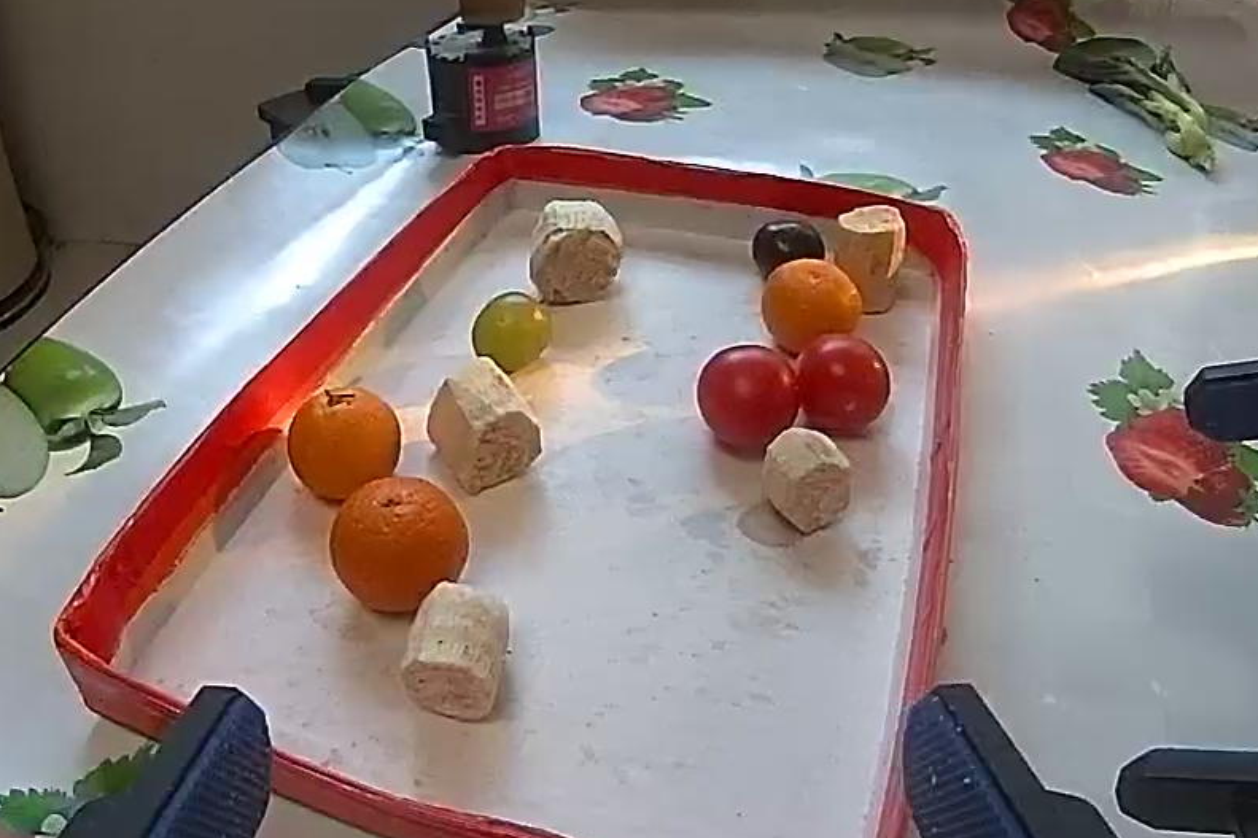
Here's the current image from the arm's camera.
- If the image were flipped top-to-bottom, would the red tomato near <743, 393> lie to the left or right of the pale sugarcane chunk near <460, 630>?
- Right.
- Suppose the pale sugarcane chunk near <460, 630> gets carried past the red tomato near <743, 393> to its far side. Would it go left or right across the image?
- Right.
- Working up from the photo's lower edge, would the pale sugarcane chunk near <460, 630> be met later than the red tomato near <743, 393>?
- No.
